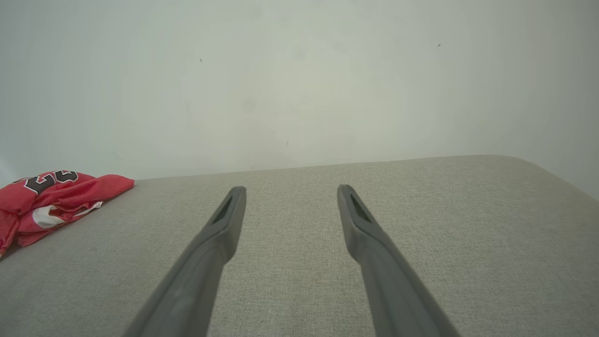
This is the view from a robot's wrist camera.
How far away does the spot at (x=349, y=207) sit from the point where this was shot? Answer in a sentence.
=> From the viewpoint of this photo, the spot at (x=349, y=207) is 9.5 cm away.
Tell me if the garment at (x=51, y=196) is nearer to the camera than 85 cm. Return a boolean.
=> true
which of the spot at (x=125, y=237) and the spot at (x=170, y=70) does the camera see from farther away
Answer in a sentence.
=> When the spot at (x=125, y=237) and the spot at (x=170, y=70) are compared by camera distance, the farther is the spot at (x=170, y=70).
closer to camera: the spot at (x=488, y=315) or the spot at (x=519, y=265)? Answer in a sentence.
=> Of the spot at (x=488, y=315) and the spot at (x=519, y=265), nearest the camera position is the spot at (x=488, y=315).
